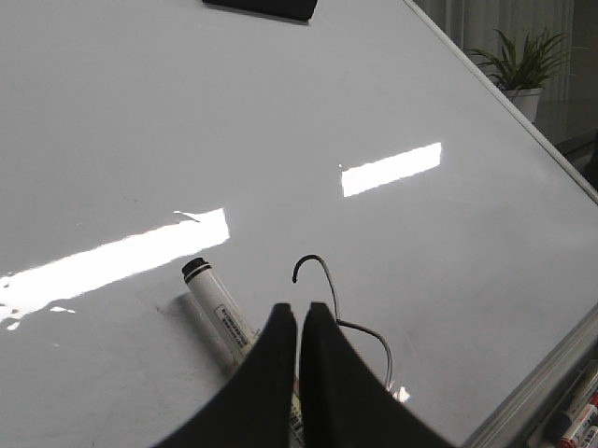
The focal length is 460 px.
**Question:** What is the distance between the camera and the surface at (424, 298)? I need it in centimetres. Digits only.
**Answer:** 32.3

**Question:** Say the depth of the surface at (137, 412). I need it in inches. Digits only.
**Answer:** 8.3

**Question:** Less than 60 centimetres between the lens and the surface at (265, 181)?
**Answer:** yes

